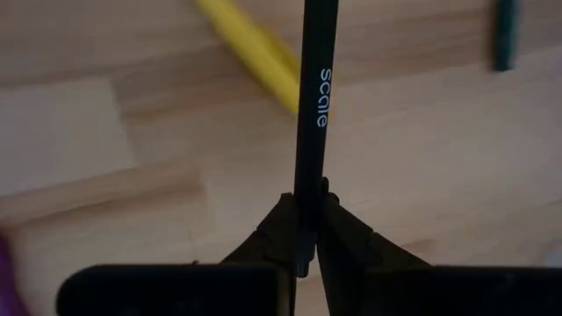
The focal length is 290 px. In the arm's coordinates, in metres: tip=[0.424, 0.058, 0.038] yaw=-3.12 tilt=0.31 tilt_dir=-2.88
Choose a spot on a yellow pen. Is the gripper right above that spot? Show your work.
Yellow pen: pixel (252, 53)
Going straight down, the gripper lands at: (277, 174)
Error right in the image: about -0.014 m
Error up in the image: about 0.059 m
Image right, in the arm's axes = (cos(yaw), sin(yaw)) = (cos(-3.12), sin(-3.12)) = (-1.000, -0.022)
Image up, in the arm's axes = (-sin(yaw), cos(yaw)) = (0.022, -1.000)
Move = error right * image right + error up * image up = -0.014 * (-1.000, -0.022) + 0.059 * (0.022, -1.000) = (0.015, -0.059) m
Target = tip + move = (0.424, 0.058) + (0.015, -0.059) = (0.439, -0.001) m
Distance to move = sqrt(0.015^2 + (-0.059)^2) = 0.061 m
Lined up (within 0.02 m)? 0.061 >= 0.02, so no
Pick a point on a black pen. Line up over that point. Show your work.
Black pen: pixel (313, 96)
Going straight down, the gripper lands at: (277, 174)
Error right in the image: about -0.005 m, after correcting for the viewing angle (in raw pixels, the point is right of the landing spot)
Error up in the image: about 0.044 m
Image right, in the arm's axes = (cos(yaw), sin(yaw)) = (cos(-3.12), sin(-3.12)) = (-1.000, -0.022)
Image up, in the arm's axes = (-sin(yaw), cos(yaw)) = (0.022, -1.000)
Move = error right * image right + error up * image up = -0.005 * (-1.000, -0.022) + 0.044 * (0.022, -1.000) = (0.006, -0.044) m
Target = tip + move = (0.424, 0.058) + (0.006, -0.044) = (0.430, 0.014) m
Distance to move = sqrt(0.006^2 + (-0.044)^2) = 0.044 m
Lined up before the move (within 0.02 m)? 0.044 >= 0.02, so no
